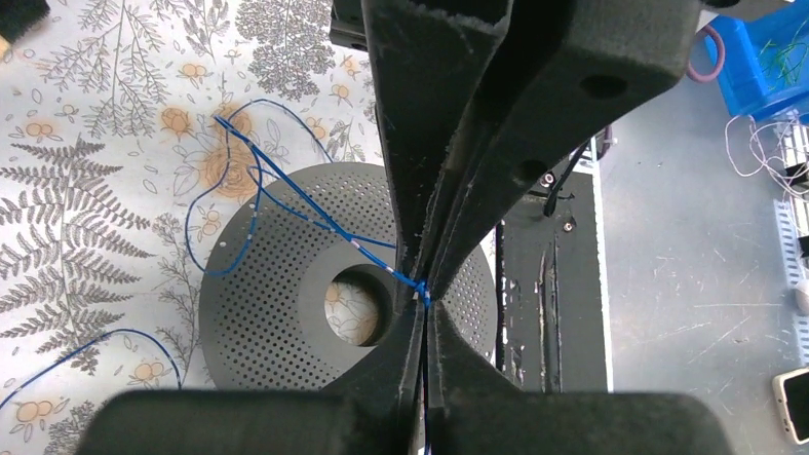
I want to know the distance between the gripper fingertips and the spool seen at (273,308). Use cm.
Looks like 15.4 centimetres.
